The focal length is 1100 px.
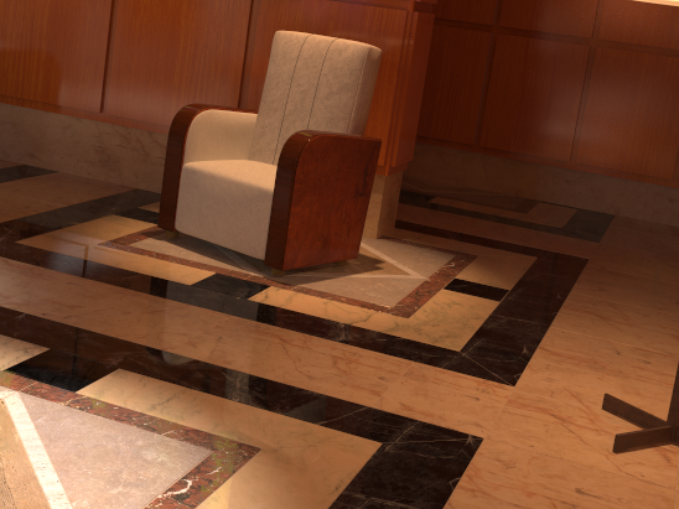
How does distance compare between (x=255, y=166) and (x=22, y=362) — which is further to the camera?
(x=255, y=166)

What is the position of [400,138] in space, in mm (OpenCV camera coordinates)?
(297, -566, 5349)

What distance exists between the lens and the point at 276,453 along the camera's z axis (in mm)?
2802

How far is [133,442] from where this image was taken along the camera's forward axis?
2725 millimetres

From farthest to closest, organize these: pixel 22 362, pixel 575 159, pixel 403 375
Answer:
pixel 575 159, pixel 403 375, pixel 22 362

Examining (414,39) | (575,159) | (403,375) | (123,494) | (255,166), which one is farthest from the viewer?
(575,159)

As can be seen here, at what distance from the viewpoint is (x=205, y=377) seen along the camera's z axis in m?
3.24

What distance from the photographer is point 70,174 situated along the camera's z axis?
594cm

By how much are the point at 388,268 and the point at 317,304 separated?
79 centimetres

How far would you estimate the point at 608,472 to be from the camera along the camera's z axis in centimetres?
304

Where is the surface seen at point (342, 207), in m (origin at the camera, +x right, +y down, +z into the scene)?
(0.01, -0.20, 4.63)

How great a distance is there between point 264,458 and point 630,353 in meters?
1.89

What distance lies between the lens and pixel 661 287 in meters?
5.33

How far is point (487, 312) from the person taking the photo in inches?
174

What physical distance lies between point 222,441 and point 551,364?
148 centimetres

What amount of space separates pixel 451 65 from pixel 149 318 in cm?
418

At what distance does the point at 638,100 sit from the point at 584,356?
3.40m

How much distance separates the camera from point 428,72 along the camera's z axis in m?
7.40

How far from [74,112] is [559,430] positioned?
11.6 ft

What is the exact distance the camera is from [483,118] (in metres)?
7.34

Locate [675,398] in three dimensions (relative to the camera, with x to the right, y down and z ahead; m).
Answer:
(0.96, 0.41, 3.30)

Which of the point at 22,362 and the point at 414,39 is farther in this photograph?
the point at 414,39

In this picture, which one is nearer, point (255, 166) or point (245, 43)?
point (255, 166)
